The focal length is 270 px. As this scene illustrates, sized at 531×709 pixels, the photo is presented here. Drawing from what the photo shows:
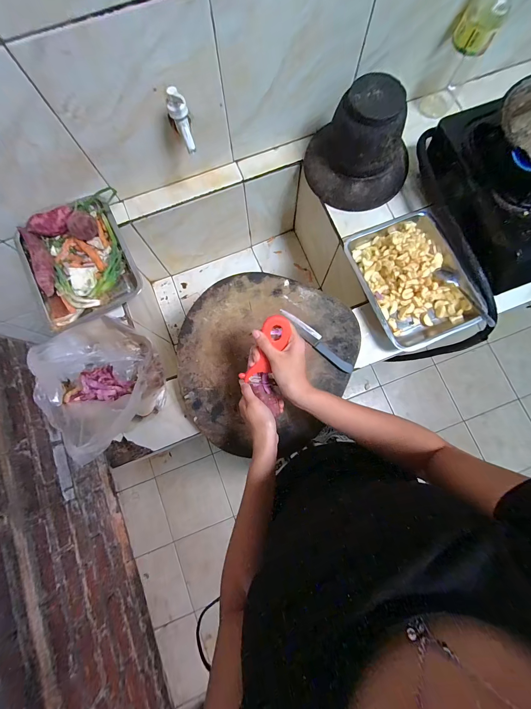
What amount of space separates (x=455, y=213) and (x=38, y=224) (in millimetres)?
899

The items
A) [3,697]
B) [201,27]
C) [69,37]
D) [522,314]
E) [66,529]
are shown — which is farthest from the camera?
[522,314]

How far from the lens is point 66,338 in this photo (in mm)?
503

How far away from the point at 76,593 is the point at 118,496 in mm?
375

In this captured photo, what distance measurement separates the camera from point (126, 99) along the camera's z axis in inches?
18.94

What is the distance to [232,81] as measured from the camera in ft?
1.69

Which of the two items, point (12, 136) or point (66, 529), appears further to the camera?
point (66, 529)

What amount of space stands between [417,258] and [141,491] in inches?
55.86

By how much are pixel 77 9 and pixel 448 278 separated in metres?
0.75

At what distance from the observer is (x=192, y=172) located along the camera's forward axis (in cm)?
66.7

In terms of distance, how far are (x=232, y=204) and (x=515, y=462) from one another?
5.411 feet

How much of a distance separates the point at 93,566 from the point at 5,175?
123.2cm

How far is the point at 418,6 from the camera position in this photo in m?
0.51

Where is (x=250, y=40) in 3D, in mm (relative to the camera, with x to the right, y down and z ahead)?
(-25, -542, 466)

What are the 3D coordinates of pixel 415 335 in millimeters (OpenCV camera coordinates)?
(338, -42, 607)

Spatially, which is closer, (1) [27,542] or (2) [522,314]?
(1) [27,542]

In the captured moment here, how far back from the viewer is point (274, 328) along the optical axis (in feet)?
1.25

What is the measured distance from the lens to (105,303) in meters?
0.60

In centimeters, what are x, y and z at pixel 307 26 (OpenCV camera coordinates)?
(7.6, -58.9, 48.5)

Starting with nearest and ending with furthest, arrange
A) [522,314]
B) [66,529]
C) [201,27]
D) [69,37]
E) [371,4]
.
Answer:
[69,37] → [201,27] → [371,4] → [66,529] → [522,314]

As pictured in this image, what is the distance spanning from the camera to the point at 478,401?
1.30 m

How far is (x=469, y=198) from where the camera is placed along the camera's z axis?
21.65 inches
